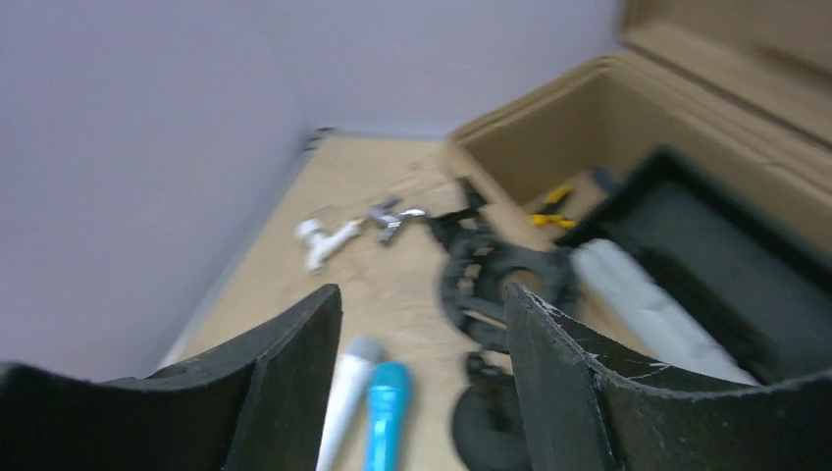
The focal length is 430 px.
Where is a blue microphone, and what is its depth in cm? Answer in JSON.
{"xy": [389, 396], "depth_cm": 45.5}
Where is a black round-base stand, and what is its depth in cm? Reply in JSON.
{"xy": [487, 422], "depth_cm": 44.0}
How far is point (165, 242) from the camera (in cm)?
64.0
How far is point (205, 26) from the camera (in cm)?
64.3
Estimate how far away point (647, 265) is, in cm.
42.1
